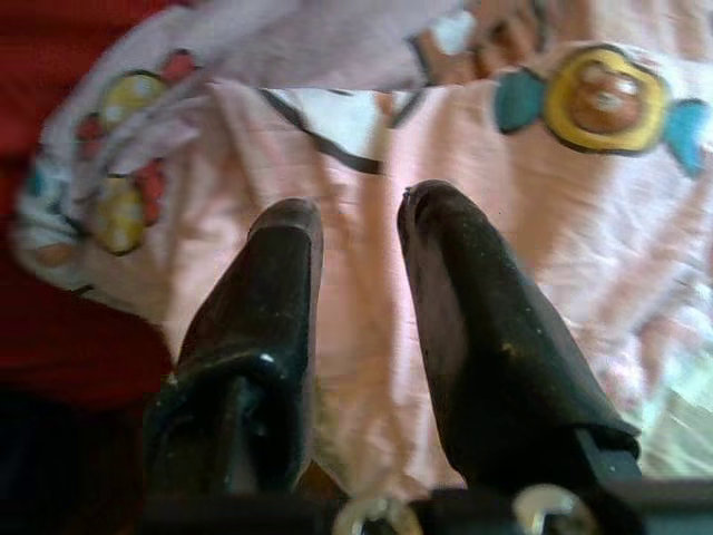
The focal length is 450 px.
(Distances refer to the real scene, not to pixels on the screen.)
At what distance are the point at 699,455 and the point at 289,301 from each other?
0.280 meters

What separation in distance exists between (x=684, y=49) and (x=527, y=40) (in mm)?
109

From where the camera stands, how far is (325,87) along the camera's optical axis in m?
0.298

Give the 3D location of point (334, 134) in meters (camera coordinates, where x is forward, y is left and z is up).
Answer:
(0.275, 0.013, 0.080)

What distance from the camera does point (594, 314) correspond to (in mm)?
234

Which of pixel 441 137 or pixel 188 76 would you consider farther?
pixel 188 76

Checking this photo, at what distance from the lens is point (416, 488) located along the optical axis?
9.38 inches

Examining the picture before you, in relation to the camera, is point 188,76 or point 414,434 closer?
point 414,434

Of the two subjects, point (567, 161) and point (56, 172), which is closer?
point (567, 161)

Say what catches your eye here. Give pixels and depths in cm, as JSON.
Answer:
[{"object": "pink quilt", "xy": [368, 123], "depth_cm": 28.3}]

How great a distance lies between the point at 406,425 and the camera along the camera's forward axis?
0.794 feet

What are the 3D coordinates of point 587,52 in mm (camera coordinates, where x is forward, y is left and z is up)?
(250, -132, 120)

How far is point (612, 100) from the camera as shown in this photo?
9.44 inches

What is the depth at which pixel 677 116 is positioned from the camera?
0.241 metres

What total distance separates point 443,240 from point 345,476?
24.1cm

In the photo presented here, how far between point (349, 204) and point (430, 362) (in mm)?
199

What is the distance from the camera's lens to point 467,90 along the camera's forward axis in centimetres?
28.7

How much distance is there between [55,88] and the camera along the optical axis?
1.058ft
